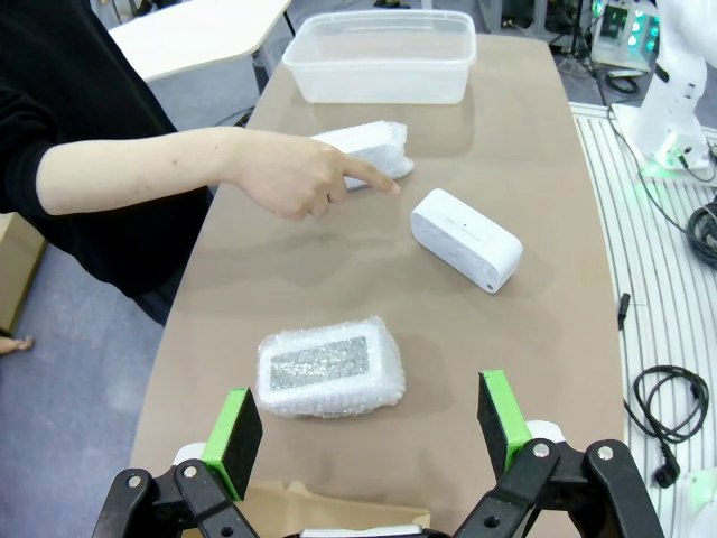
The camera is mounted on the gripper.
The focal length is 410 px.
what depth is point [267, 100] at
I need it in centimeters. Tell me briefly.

The estimated depth of point [267, 100] from the camera is 74.0 cm.

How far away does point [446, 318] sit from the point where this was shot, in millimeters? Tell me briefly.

In this image, the depth of point [446, 318] is roughly 478 mm.

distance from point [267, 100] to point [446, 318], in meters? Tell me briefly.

The vector from point [267, 100] to point [446, 318] has a length of 0.557 m.

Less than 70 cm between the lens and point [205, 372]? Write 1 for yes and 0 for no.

1

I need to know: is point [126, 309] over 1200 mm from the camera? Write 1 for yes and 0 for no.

1

